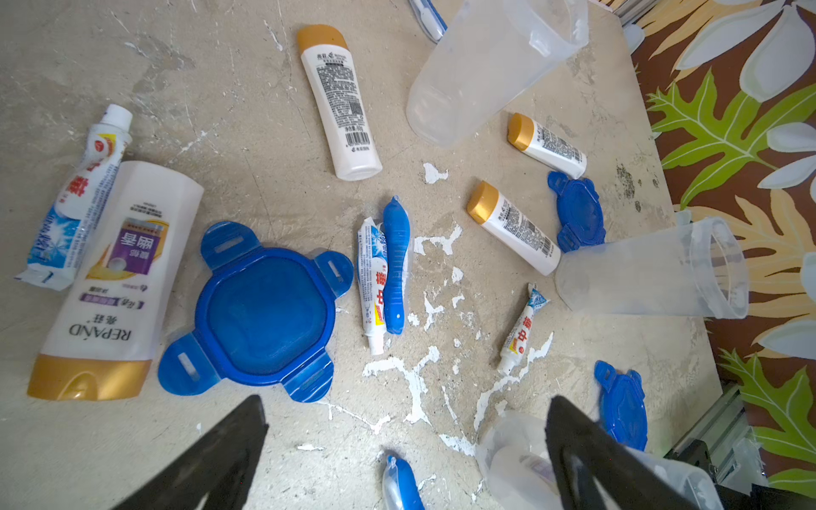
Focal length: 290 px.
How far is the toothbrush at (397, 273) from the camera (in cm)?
22.5
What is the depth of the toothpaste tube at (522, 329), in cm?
29.0
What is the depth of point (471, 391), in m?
0.27
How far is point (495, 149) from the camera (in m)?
0.34
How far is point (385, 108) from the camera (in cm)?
27.6
